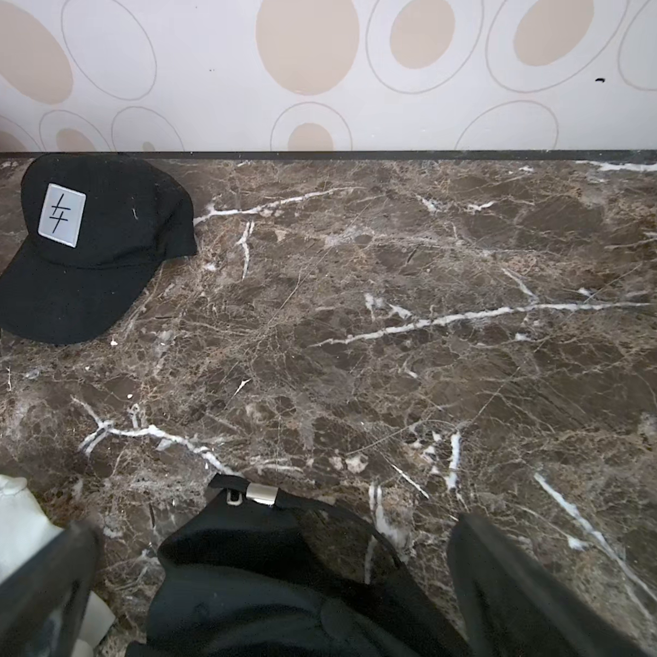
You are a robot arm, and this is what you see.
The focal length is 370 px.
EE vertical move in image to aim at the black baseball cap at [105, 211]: up
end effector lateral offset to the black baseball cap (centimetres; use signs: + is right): -16.8
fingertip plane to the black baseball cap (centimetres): 29.8
